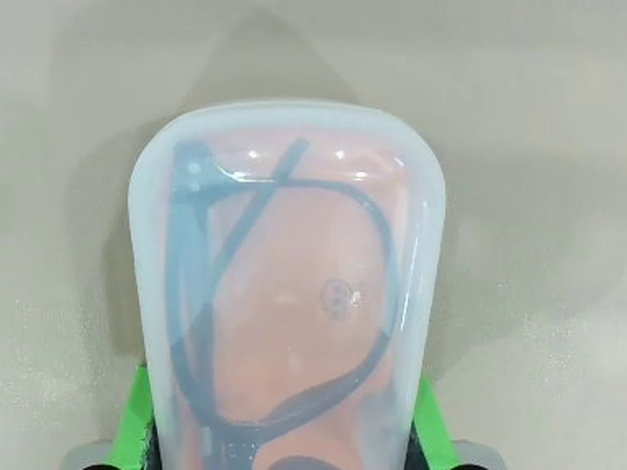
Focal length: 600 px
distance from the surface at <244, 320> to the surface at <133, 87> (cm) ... 6.1
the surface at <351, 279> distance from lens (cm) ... 11.7
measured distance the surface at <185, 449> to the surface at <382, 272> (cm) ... 5.6
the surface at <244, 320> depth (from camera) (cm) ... 11.6
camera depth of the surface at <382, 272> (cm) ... 11.7
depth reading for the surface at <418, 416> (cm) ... 12.6
